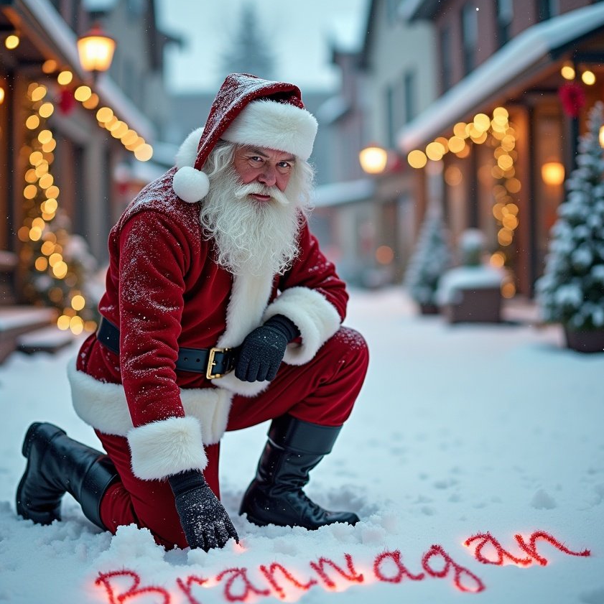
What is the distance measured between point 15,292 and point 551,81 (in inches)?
258

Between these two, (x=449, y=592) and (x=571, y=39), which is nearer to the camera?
(x=449, y=592)

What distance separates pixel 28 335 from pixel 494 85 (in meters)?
6.13

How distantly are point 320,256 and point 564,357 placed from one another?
395 centimetres

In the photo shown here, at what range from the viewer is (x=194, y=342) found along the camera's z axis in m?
2.35

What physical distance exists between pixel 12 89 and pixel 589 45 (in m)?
5.99

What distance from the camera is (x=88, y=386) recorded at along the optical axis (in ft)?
7.79

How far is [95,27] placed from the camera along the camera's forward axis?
7.40m

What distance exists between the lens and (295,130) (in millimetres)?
2364

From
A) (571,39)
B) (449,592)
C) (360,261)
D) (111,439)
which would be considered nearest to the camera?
(449,592)

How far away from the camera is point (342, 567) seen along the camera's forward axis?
2.00 meters

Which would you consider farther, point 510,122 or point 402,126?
point 402,126

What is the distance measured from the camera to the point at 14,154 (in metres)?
8.03

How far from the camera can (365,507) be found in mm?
2654

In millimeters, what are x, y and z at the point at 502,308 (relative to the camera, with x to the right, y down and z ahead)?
(2576, 84, 9226)

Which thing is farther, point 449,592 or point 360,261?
point 360,261

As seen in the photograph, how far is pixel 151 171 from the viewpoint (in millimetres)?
19649

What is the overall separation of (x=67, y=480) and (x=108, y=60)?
19.6 ft

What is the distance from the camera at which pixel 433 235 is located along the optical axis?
35.5 feet

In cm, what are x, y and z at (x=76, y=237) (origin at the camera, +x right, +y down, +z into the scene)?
(-283, -81, 900)

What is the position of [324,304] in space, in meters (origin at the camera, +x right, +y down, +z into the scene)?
(0.08, 0.01, 2.57)

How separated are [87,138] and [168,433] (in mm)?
10405

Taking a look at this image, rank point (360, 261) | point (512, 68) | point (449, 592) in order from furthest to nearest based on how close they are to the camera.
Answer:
point (360, 261), point (512, 68), point (449, 592)
